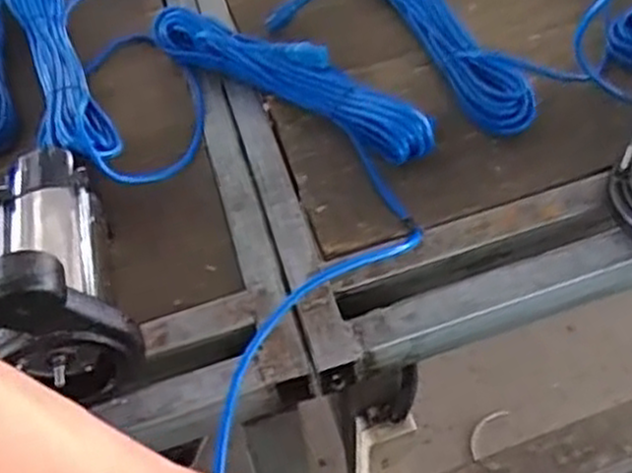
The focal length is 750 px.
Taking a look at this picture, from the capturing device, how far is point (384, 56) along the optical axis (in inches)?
34.78

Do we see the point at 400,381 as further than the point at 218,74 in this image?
No

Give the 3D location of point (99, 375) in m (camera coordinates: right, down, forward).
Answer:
(-0.187, 0.119, 0.667)

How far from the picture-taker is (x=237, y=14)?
3.360 ft

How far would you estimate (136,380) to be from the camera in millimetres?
684

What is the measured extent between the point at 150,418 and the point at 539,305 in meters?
0.364

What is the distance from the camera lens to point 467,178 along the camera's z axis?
2.541 ft

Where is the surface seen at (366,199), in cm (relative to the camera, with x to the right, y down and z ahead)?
(5.3, -3.9, 78.0)

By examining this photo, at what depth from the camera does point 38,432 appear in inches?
16.10

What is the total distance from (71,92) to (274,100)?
22.4 cm

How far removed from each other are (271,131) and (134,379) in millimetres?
311

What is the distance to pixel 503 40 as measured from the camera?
90.2 centimetres

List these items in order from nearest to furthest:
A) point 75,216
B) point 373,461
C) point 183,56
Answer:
point 75,216, point 373,461, point 183,56

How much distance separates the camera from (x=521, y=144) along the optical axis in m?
0.794

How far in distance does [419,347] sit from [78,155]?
388mm

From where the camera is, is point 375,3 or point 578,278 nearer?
point 578,278

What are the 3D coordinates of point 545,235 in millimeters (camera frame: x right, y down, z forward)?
(229, -2, 749)

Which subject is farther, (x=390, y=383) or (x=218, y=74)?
(x=218, y=74)

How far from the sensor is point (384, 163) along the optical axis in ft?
2.599

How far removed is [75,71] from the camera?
0.890m

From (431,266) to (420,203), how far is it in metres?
0.077

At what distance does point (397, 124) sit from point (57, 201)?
342 millimetres

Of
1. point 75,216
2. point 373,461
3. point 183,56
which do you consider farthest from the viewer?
point 183,56
